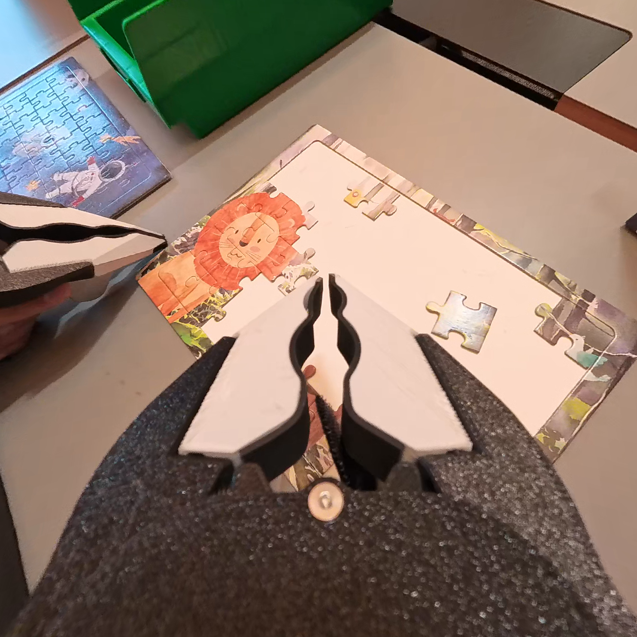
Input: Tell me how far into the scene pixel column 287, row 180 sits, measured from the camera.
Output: 266 millimeters
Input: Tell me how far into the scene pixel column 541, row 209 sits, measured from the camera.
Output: 211 millimeters
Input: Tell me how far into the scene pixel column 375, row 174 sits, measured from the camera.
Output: 250 millimeters
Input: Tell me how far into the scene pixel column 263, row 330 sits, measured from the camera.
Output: 98 millimeters
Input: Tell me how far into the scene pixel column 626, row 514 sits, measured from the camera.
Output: 149 millimeters
